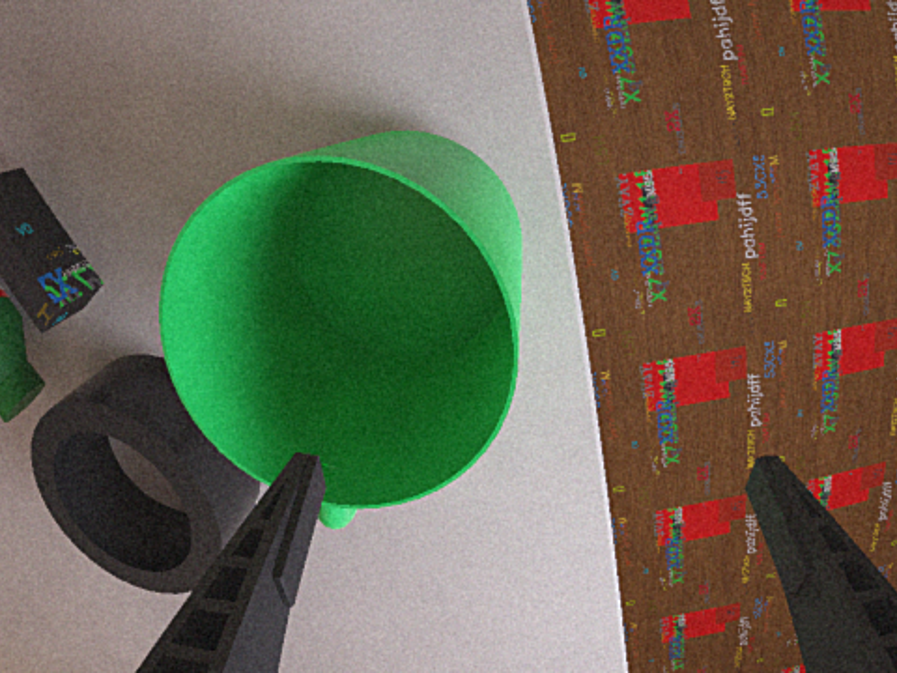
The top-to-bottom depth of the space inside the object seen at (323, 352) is 0.096 m.
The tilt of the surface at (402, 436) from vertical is 0 degrees.
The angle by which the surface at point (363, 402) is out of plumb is 0 degrees.
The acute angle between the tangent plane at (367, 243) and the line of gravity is 90 degrees.
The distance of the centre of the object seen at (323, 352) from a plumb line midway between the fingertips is 0.052 m.
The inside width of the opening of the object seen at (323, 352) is 0.086 m.
